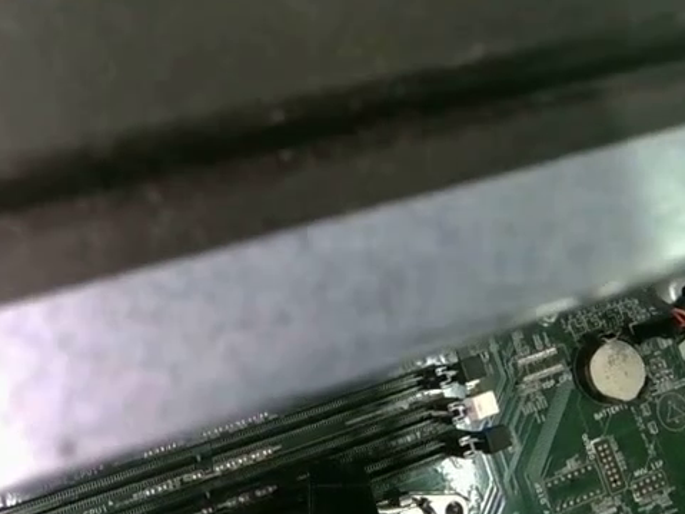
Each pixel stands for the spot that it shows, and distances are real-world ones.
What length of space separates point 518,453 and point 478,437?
0.022 metres

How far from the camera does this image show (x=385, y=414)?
0.557 feet

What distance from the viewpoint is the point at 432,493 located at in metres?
0.169

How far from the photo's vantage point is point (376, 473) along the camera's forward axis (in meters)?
0.166

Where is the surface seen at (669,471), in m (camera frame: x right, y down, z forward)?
(0.107, 0.070, 0.189)

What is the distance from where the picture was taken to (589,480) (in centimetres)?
18.2

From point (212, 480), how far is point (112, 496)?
1.07 inches

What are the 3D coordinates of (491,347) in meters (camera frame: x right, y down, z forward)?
(0.047, 0.029, 0.185)

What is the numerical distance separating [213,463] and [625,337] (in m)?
0.137

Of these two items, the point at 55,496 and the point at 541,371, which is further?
the point at 541,371

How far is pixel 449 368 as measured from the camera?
0.575 ft

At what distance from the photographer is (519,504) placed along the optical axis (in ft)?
0.575

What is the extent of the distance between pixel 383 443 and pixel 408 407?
13mm

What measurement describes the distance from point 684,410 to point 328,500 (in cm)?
13.8

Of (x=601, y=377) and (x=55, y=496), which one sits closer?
(x=55, y=496)

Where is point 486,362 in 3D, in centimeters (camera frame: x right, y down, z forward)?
(4.6, 3.4, 18.3)

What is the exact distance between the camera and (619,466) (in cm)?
18.6

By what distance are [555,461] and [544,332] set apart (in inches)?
1.60

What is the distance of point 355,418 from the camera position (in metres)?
0.168

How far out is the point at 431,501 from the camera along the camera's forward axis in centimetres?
16.8
